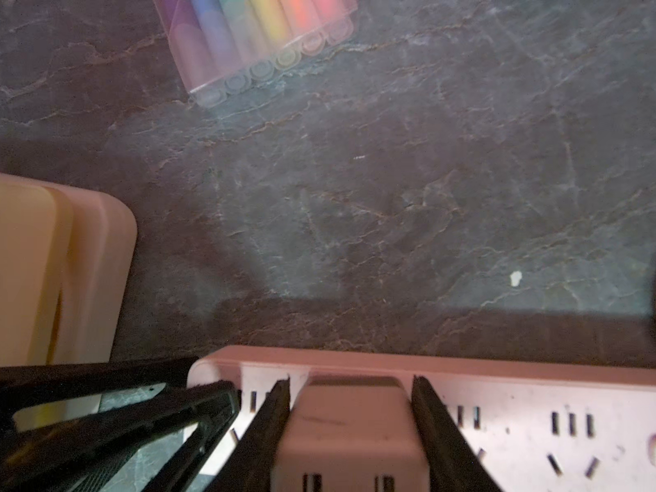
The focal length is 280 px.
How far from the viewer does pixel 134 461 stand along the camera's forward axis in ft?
0.501

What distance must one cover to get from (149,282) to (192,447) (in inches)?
3.46

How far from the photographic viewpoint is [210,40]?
145 mm

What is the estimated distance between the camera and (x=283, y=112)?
0.504ft

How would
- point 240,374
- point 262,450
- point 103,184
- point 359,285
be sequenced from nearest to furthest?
point 262,450 → point 240,374 → point 359,285 → point 103,184

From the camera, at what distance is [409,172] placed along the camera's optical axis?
143mm

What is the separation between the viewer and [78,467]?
0.075 meters

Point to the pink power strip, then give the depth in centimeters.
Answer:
(552,396), 10.3 centimeters

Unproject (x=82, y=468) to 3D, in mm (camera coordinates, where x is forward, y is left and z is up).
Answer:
(75, 62, -53)

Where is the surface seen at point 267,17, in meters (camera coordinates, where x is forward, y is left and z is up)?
(0.144, 0.031, 0.111)

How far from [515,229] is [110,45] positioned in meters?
0.250

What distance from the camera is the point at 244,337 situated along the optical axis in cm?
14.9

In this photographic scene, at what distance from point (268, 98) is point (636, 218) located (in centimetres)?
19.9

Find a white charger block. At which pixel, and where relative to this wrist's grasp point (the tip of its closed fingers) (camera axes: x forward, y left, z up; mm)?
(351, 435), offset (-24, 0, 3)

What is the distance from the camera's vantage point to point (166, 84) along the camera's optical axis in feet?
0.537

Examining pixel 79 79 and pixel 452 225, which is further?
pixel 79 79

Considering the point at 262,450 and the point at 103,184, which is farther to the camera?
the point at 103,184

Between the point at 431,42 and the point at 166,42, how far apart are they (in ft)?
0.502

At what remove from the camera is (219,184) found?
0.156 metres
